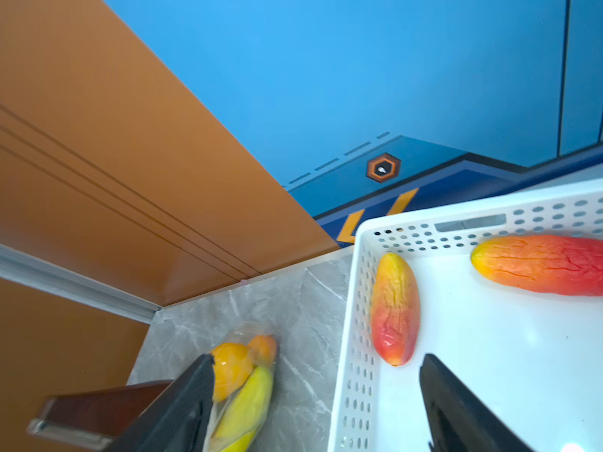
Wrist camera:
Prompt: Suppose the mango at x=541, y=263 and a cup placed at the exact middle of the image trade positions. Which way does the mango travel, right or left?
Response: Left.

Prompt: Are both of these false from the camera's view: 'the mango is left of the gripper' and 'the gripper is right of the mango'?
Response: Yes.

